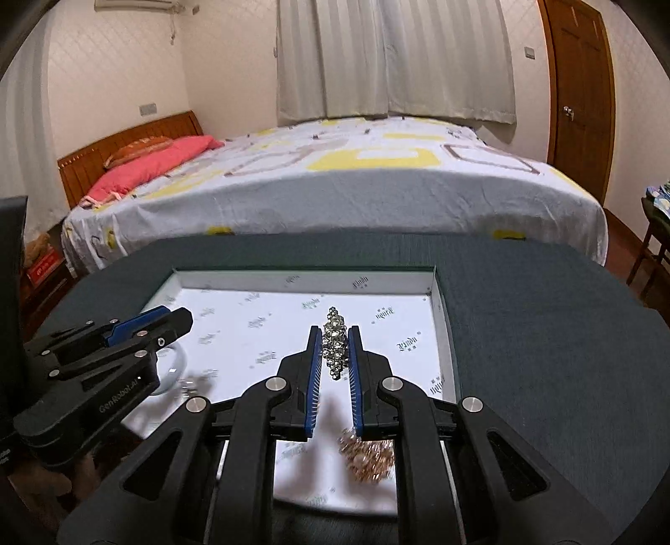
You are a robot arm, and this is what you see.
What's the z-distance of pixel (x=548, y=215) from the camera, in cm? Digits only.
33.7
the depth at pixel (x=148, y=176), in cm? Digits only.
94.4
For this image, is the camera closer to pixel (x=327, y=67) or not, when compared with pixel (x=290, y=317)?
no
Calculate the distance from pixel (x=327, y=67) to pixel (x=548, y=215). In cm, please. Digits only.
161.0
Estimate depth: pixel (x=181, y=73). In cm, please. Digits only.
144.0
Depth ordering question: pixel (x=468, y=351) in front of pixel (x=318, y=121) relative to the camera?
yes
